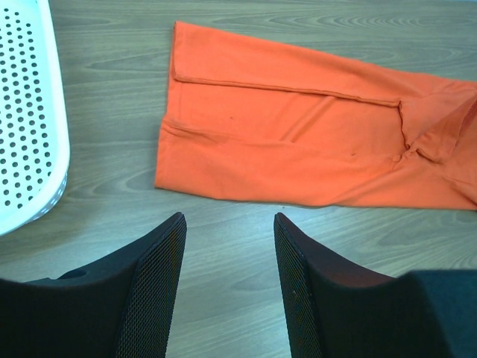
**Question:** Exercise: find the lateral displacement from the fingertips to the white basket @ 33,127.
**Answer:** Close to 230 millimeters to the left.

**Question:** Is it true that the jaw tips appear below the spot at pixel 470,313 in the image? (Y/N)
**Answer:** N.

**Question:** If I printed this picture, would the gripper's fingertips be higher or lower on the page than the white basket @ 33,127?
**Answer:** The gripper's fingertips are lower in the picture.

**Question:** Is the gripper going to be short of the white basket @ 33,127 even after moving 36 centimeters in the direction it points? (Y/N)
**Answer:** N.

